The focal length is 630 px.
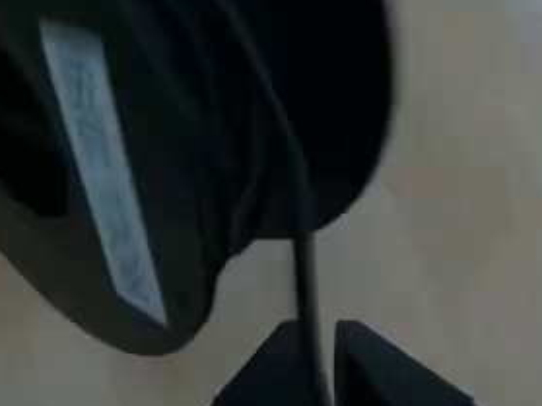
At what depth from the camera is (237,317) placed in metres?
0.164

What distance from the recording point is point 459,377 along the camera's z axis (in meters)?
0.161

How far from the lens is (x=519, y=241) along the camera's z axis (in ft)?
0.578

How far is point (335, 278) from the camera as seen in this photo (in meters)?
0.169

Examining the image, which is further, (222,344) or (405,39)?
(405,39)

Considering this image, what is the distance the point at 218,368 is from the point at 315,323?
27mm

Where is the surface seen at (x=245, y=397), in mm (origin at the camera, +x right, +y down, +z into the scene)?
(-3, 23, 74)

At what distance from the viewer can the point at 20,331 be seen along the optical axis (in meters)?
0.159

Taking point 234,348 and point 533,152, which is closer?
point 234,348

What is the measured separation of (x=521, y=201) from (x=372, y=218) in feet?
0.144

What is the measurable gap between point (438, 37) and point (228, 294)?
0.345ft

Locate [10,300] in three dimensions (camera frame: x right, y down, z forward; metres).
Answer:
(-0.068, 0.025, 0.162)

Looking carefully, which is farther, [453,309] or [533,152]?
[533,152]

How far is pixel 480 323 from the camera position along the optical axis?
167mm

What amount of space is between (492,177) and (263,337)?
0.265 feet

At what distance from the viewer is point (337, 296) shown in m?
0.167

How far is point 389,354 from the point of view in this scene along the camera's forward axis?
0.290 ft
